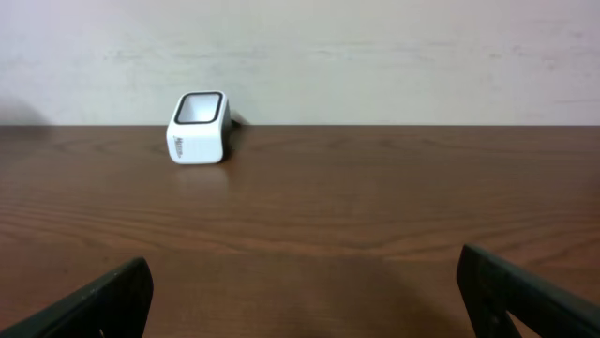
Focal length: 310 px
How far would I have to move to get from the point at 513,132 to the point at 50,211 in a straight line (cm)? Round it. Around 75 cm.
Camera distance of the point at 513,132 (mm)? Around 549 mm.
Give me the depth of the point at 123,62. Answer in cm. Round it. Around 59 cm.
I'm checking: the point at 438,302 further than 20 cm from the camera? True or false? True.
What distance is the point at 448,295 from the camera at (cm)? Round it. Around 27 cm.
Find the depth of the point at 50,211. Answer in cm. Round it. Around 41 cm.
